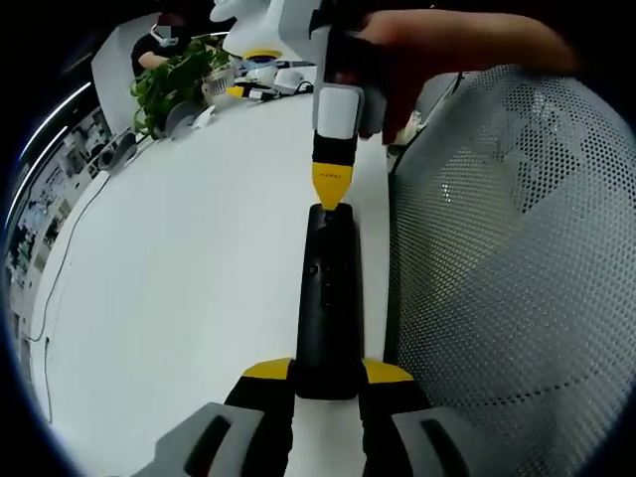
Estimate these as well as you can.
- pixel of the white table: column 199, row 258
- less depth (the black remote control seen at column 329, row 288 vs the point at column 189, row 128): the black remote control seen at column 329, row 288
